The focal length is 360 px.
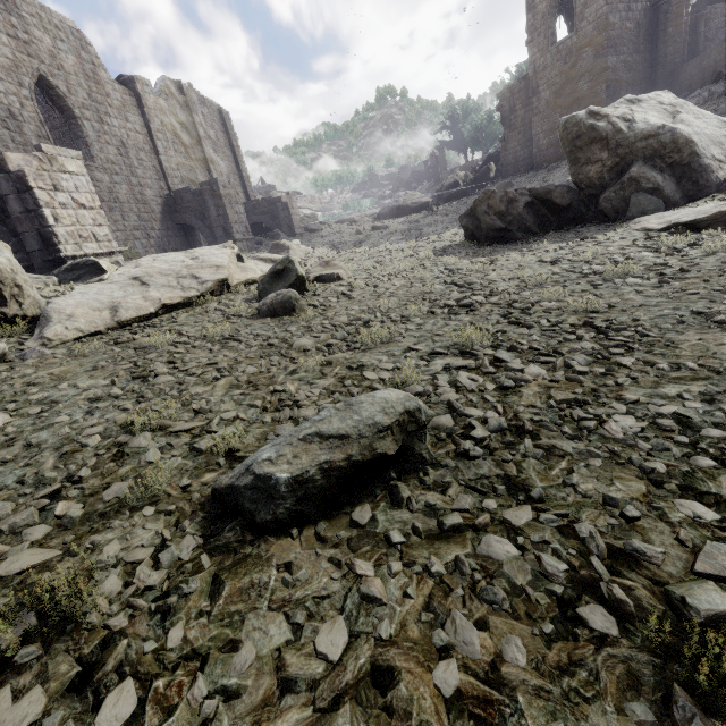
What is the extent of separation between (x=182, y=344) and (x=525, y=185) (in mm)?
26435

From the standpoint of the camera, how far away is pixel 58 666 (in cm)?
137

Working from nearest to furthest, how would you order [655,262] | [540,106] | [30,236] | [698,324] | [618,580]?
1. [618,580]
2. [698,324]
3. [655,262]
4. [30,236]
5. [540,106]

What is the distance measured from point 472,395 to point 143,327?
5733 millimetres

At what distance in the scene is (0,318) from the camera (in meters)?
6.15

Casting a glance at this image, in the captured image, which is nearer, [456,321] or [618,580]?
[618,580]

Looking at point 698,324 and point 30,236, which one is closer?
point 698,324

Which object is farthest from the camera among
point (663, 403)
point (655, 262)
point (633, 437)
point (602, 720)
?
point (655, 262)

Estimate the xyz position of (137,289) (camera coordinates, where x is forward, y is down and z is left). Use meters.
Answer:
(7.55, -1.52, 4.69)

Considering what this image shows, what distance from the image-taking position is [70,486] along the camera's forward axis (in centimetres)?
242

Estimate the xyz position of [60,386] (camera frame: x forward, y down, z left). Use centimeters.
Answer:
(413, 26, 344)

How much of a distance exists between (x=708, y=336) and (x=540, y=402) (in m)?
1.98

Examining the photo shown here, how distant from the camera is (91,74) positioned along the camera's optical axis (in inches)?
629

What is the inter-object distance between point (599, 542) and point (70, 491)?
9.75ft

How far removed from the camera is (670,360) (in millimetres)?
3010

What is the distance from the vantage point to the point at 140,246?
17203mm

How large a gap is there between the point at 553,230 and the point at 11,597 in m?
13.7

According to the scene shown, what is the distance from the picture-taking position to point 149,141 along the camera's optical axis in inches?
743

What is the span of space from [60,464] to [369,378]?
2520mm

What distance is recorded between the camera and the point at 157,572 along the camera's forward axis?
1686 millimetres

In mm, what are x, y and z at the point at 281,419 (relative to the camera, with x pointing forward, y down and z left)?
(2941, 455, 657)

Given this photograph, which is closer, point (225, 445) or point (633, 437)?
point (633, 437)

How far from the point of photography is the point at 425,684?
118 cm
